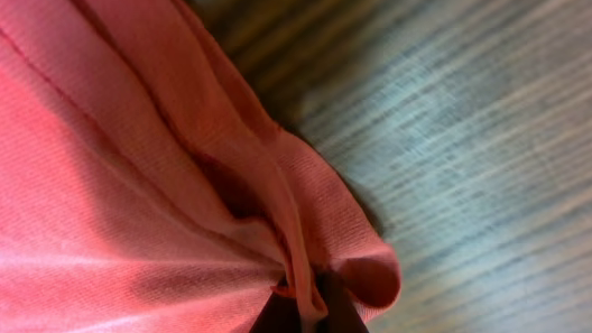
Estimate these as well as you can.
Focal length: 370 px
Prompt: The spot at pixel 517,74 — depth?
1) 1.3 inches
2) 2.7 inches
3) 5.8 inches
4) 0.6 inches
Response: 2

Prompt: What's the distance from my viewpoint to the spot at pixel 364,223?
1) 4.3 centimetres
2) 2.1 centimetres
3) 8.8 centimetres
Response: 3

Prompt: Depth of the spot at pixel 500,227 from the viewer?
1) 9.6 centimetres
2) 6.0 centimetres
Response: 1

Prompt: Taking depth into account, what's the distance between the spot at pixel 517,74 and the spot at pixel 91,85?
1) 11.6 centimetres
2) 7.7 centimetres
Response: 2

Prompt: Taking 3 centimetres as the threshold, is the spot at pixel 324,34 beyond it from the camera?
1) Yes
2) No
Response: 1

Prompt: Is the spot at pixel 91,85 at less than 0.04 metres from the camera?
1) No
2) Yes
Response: 1

